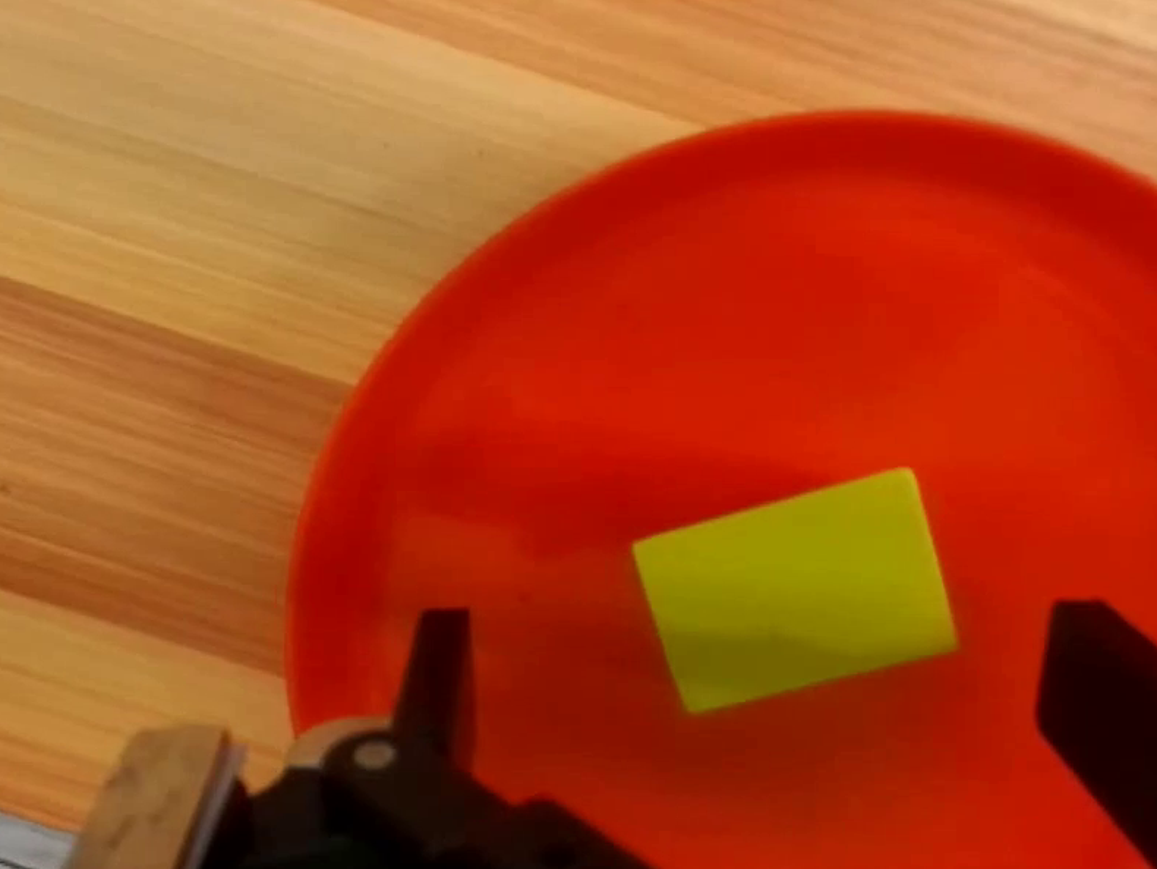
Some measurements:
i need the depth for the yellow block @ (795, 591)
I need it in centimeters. 18.6
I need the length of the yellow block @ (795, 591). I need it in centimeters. 5.0
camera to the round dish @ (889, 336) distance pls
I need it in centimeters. 18.7
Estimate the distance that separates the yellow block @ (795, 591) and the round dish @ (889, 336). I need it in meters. 0.047
